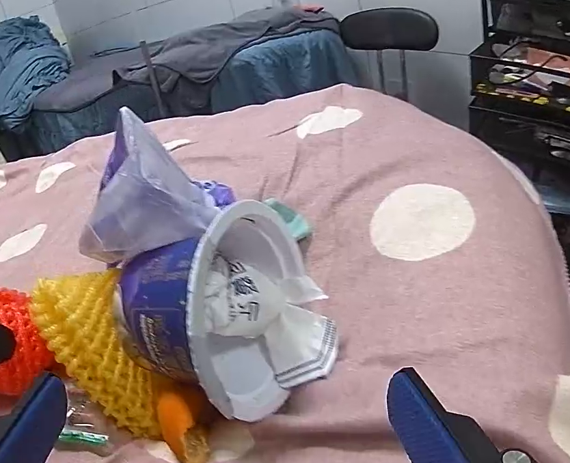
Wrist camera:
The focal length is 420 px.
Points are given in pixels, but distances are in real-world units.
[INFO] spatial distance point (448, 283) to point (278, 140): 22.8 cm
[INFO] point (181, 85) → point (16, 57) length: 152.1 cm
[INFO] point (16, 57) depth value: 174.9 cm
[INFO] point (278, 140) depth: 38.7 cm
[INFO] Euclidean point (67, 215)–point (335, 16): 124.6 cm
[INFO] point (390, 285) depth (from camera): 22.8 cm
